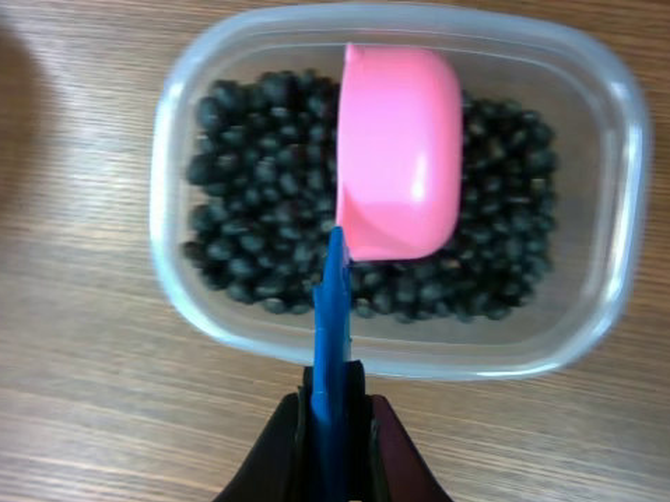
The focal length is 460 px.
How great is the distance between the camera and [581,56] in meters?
0.140

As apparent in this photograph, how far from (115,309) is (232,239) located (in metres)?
0.111

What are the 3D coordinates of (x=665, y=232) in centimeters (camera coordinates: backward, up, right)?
(-20.9, 0.9, 15.4)

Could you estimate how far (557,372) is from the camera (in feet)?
0.717

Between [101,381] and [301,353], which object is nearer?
[301,353]

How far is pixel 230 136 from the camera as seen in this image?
160 mm

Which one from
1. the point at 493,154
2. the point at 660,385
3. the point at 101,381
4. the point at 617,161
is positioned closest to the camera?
the point at 617,161

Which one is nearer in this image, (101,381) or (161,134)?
(161,134)

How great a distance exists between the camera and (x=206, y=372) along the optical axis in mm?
235

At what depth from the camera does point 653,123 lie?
0.206 metres

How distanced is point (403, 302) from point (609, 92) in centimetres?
10.0

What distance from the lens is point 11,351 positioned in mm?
245

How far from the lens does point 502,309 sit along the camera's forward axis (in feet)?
0.584

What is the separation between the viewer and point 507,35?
0.144 meters

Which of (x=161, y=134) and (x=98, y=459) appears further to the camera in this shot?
(x=98, y=459)

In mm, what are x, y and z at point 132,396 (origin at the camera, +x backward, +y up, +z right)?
(-240, -77, -108)

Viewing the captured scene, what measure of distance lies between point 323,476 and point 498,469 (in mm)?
186

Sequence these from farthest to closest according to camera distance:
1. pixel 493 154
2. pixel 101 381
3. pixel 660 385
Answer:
pixel 101 381 → pixel 660 385 → pixel 493 154

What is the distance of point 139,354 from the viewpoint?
238 mm

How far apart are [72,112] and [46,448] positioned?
0.182 meters

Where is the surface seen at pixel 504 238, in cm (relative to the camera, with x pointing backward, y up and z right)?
(-18.3, 0.5, 6.9)

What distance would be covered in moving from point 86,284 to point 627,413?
0.280 m

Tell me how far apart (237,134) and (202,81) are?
2.1cm
